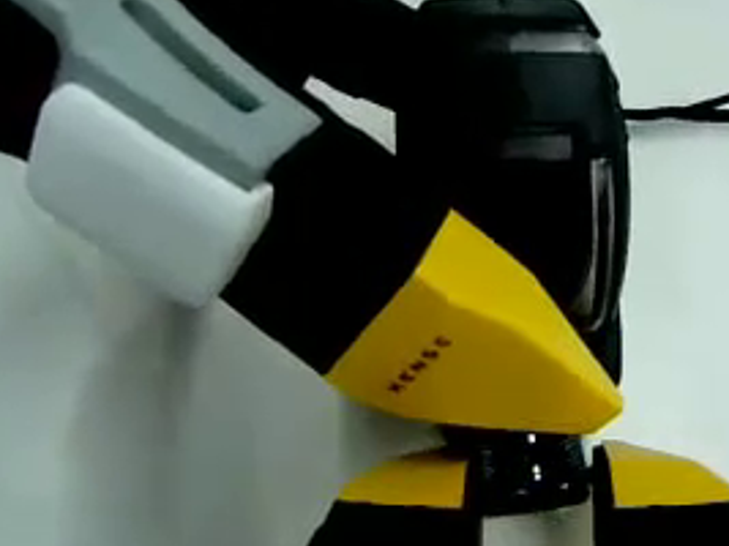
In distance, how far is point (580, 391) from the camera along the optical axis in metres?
0.087

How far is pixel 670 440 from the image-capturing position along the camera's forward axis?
0.420 feet

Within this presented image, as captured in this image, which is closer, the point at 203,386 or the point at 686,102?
the point at 203,386

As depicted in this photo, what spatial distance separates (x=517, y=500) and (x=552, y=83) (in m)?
0.088

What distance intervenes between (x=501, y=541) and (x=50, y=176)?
0.377 ft

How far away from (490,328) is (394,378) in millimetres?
15

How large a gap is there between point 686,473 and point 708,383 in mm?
63

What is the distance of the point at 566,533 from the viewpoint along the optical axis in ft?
0.392

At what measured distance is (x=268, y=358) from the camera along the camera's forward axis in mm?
166

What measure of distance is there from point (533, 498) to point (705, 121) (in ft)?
0.576

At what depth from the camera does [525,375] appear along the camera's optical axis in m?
0.083

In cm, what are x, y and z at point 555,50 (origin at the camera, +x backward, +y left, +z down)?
(-9.7, -3.4, -4.1)

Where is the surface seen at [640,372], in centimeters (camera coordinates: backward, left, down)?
(-14.2, -7.2, 2.9)

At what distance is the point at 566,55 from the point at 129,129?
77 millimetres

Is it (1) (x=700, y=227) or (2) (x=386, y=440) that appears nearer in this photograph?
(2) (x=386, y=440)

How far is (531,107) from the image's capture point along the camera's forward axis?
94 mm

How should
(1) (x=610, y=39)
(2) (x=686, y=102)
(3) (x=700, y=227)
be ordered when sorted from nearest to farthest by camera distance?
1. (3) (x=700, y=227)
2. (2) (x=686, y=102)
3. (1) (x=610, y=39)

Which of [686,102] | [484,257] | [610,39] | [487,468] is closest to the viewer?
[484,257]

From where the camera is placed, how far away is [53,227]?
0.718ft

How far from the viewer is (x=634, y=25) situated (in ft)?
0.853

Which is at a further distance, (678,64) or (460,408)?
(678,64)

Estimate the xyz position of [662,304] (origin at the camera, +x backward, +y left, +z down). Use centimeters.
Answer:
(-15.4, -8.6, 1.1)

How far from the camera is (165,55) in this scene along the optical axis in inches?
2.94
